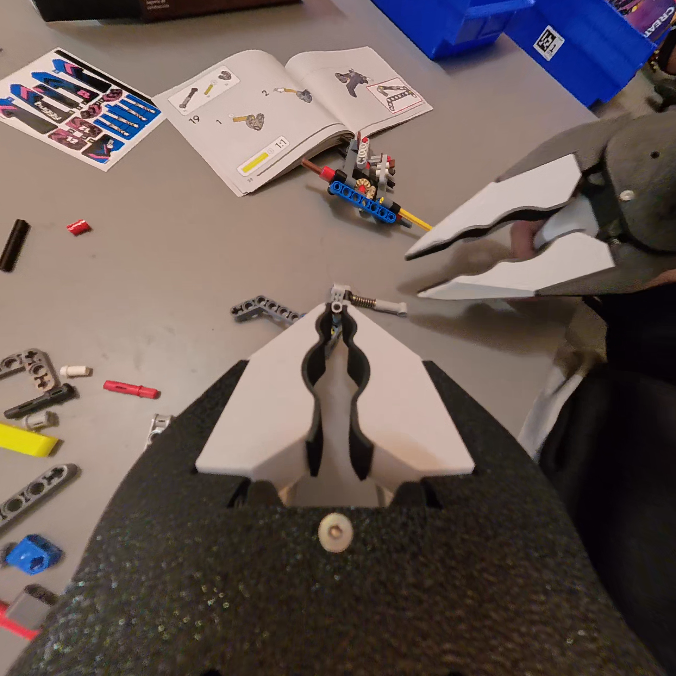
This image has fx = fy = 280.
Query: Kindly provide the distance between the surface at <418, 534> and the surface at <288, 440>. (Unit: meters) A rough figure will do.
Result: about 0.03 m
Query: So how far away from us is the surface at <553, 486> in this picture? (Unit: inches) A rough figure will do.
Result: about 9 in
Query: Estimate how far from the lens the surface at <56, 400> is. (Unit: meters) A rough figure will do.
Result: about 0.13 m
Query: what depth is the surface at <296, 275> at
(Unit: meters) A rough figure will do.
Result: about 0.20 m
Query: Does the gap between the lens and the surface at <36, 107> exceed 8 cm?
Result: yes
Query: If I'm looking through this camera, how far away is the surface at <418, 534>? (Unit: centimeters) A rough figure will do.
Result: about 5 cm
